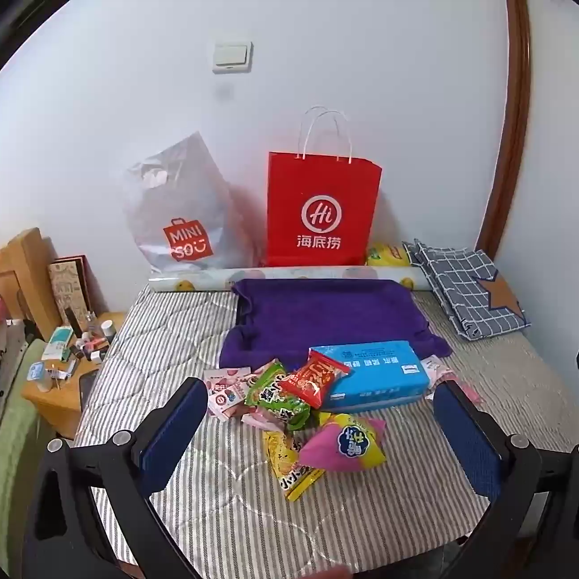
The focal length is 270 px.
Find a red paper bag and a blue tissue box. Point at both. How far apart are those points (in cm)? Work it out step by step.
Red paper bag: at (321, 197), depth: about 53.7 cm
Blue tissue box: at (388, 374), depth: about 34.7 cm
Offset across the image: about 32.4 cm
Depth offset = 53.7 - 34.7 = 19.0 cm
Total distance = sqrt(offset across the image^2 + depth offset^2) = sqrt(32.4^2 + 19.0^2) = 37.6 cm
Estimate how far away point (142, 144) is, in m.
0.48
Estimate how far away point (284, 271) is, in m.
0.56
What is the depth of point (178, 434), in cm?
7.8
